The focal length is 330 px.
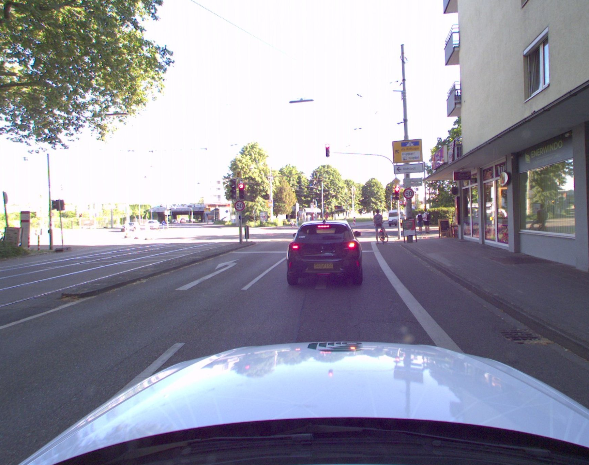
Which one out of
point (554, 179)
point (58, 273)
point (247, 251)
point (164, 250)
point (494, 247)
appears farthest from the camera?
point (164, 250)

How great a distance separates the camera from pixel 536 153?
27.8 ft

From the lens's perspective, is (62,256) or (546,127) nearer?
(546,127)

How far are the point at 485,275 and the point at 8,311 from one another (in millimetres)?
8942

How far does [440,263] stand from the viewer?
8.98 meters

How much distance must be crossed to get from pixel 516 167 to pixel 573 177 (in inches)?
129

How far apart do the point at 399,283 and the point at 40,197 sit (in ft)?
123

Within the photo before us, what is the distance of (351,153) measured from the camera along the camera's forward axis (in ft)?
67.0

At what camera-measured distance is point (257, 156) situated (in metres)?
59.7

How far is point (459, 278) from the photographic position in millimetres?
7017

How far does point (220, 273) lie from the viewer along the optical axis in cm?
934

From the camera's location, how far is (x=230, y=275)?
9.11 meters

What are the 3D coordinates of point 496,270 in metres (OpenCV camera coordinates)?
(4.75, 0.88, 7.28)

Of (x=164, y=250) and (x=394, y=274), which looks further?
(x=164, y=250)

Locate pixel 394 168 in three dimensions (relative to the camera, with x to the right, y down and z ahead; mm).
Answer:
(5409, -3360, 16929)

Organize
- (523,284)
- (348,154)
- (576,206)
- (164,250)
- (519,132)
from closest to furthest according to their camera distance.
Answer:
(523,284) < (576,206) < (519,132) < (164,250) < (348,154)

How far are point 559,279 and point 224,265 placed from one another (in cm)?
872

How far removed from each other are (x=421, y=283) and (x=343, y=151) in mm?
14929

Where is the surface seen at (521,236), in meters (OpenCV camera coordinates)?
(7.19, 0.13, 9.68)

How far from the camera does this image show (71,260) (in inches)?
569

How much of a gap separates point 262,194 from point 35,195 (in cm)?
3641

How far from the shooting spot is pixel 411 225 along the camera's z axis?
120ft

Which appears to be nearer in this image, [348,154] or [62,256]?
[62,256]
